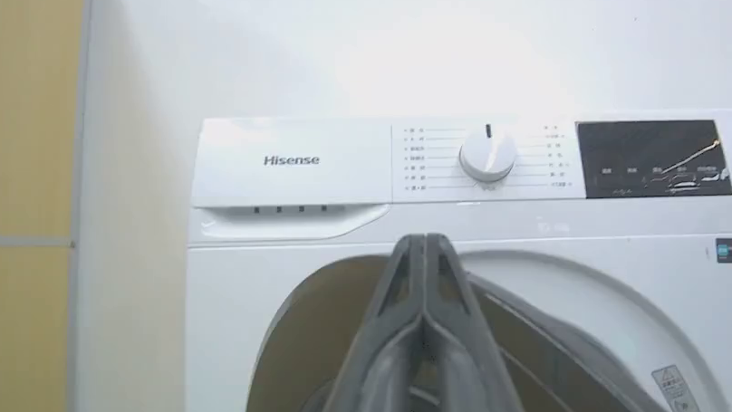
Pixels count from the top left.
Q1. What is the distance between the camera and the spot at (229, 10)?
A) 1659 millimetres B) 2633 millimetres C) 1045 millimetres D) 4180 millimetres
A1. C

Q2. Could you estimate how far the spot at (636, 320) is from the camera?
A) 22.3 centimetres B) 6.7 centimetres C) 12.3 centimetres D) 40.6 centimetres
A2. D

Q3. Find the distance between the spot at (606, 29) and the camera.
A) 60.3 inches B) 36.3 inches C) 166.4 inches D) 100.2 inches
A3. B

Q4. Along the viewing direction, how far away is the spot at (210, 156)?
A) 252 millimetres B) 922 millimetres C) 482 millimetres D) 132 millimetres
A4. C

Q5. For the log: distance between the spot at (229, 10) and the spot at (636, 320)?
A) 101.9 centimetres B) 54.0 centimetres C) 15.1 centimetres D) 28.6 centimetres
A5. A

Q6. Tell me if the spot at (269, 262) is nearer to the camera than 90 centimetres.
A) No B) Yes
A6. B

